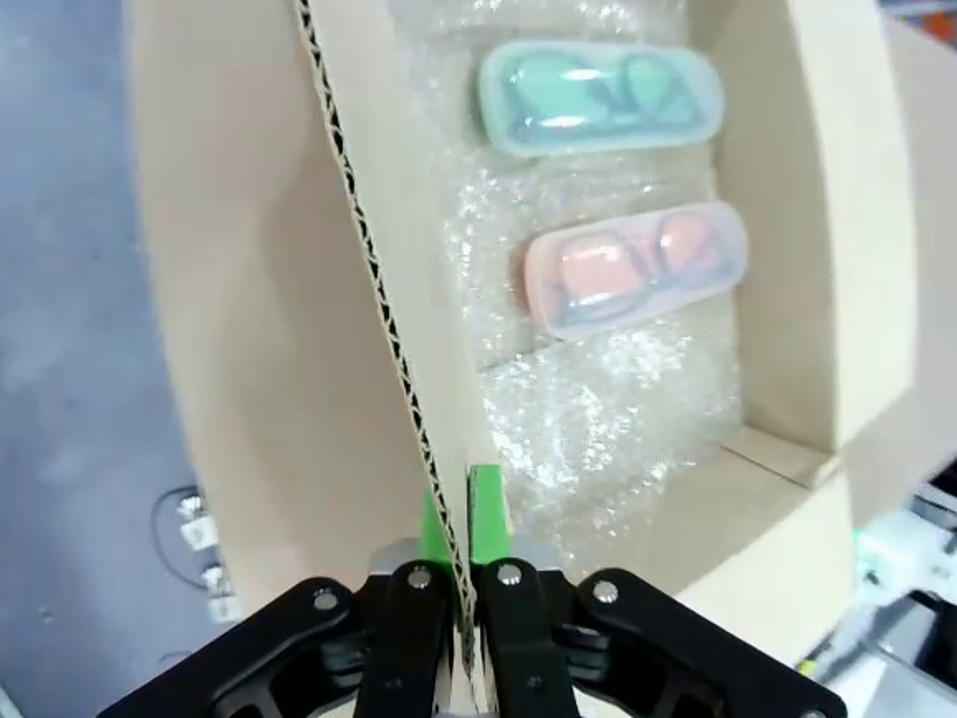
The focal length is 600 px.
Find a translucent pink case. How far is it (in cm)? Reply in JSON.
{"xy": [625, 270], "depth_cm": 34.0}
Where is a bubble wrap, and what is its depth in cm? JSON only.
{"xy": [598, 416], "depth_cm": 36.6}
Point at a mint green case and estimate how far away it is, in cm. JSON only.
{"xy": [553, 96], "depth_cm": 30.7}
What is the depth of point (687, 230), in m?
0.355
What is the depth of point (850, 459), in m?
0.539
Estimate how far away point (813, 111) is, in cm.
30.4
